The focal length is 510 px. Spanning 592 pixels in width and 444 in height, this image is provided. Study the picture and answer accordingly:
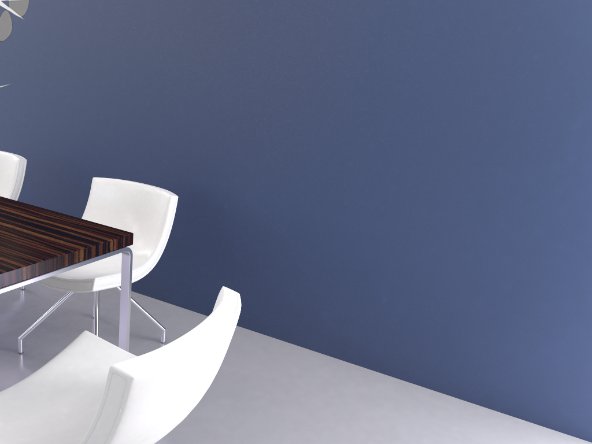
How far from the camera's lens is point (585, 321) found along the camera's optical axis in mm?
2225

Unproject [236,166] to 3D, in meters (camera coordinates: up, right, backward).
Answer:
(0.30, -0.32, -2.78)

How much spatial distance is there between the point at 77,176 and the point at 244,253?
1262mm

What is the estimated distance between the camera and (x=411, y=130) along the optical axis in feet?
7.78

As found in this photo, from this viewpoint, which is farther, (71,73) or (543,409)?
(71,73)

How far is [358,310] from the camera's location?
2650 mm

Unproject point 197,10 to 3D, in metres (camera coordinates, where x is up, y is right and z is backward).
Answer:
(1.12, -0.52, -2.70)

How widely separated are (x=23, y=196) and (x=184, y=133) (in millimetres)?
1419

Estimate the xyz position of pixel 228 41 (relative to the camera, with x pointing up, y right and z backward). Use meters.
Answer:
(0.94, -0.35, -2.66)

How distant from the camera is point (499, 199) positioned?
7.45ft

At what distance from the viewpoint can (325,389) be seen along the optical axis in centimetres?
246

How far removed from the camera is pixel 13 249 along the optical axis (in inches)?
63.1

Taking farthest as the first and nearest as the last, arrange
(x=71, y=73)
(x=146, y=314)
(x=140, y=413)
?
(x=71, y=73) → (x=146, y=314) → (x=140, y=413)

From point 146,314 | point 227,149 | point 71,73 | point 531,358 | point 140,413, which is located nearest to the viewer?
point 140,413

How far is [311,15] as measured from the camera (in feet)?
8.07

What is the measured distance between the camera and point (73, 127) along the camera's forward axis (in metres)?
3.20

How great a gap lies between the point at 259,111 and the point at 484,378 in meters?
1.73

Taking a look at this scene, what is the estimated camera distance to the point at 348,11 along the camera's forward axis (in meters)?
2.38

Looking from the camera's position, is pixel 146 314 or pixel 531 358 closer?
pixel 531 358

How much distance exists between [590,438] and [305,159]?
184 centimetres

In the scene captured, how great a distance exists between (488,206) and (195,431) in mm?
1578

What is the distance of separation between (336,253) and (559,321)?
1.06 metres

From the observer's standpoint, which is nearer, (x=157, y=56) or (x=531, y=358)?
(x=531, y=358)
